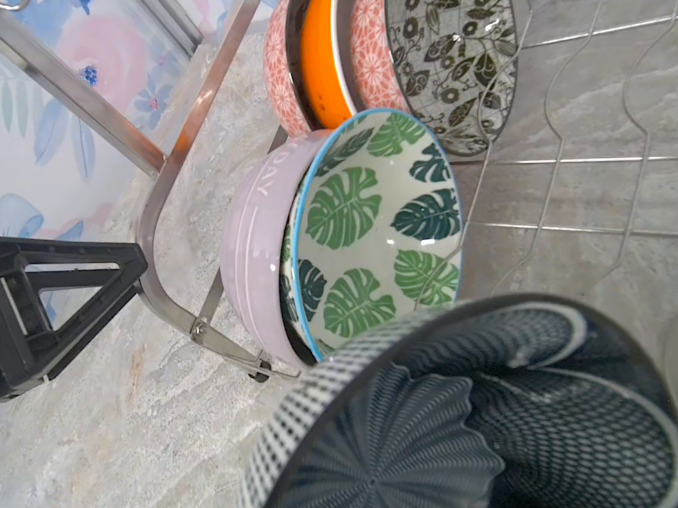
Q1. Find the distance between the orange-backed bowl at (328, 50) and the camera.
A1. 246 mm

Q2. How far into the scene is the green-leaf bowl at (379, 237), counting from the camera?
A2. 279 mm

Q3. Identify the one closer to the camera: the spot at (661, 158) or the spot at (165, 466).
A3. the spot at (661, 158)

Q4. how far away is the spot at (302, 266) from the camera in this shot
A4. 246 mm

